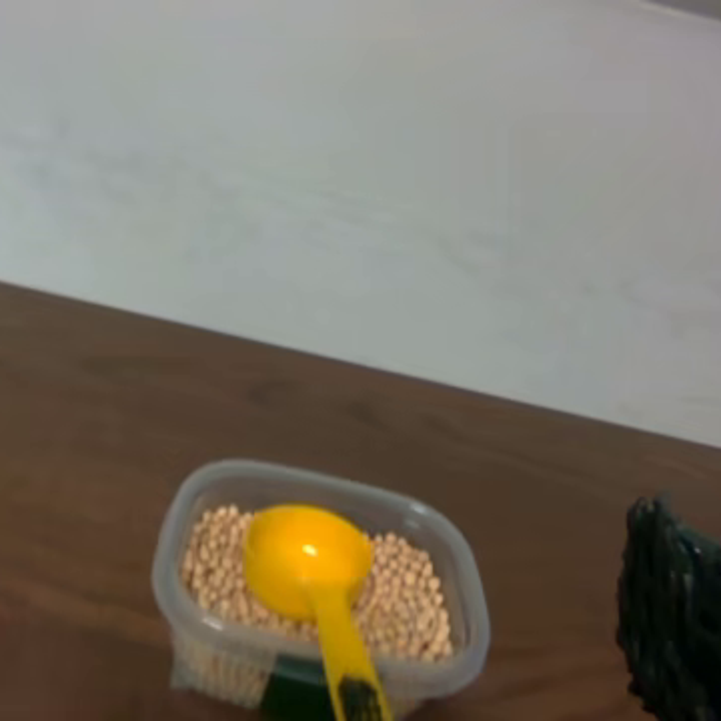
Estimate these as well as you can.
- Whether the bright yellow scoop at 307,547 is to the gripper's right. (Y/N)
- Y
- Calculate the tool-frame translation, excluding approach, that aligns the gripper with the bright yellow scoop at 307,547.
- 13 mm to the right / 162 mm down
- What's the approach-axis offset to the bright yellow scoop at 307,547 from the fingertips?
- 198 mm
